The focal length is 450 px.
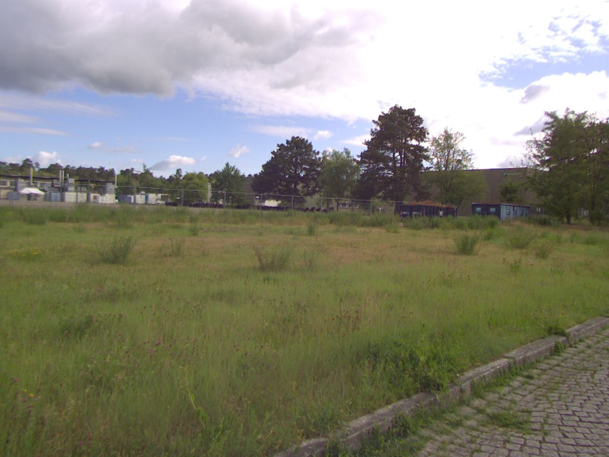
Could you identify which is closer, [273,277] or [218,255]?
[273,277]

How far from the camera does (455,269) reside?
1028 cm

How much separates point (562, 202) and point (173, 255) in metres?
38.5

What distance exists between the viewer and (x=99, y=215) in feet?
71.1

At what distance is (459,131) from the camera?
75.9m

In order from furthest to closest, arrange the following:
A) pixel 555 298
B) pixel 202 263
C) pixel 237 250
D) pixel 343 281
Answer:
1. pixel 237 250
2. pixel 202 263
3. pixel 343 281
4. pixel 555 298

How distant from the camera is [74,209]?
23397mm

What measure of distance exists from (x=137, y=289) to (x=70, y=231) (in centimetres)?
1069

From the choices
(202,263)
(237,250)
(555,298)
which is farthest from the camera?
(237,250)

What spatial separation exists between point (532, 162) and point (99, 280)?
44694mm

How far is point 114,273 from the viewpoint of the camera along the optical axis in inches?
309

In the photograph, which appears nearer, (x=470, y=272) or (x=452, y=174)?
(x=470, y=272)

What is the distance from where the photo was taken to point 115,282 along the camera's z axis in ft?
22.8

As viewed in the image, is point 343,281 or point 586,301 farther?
point 343,281

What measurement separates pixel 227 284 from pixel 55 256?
187 inches

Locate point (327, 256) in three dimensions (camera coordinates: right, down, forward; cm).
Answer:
(59, 72, 1221)

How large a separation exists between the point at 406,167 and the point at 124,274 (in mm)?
69424

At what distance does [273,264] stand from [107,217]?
1676 cm

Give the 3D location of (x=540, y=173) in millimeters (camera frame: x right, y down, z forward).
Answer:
(20084, -4580, 40104)

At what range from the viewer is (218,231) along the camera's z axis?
1960 cm

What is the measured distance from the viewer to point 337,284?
7.58 meters

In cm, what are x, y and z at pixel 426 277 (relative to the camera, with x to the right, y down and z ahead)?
(239, 93, 914)

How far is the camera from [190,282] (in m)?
7.88
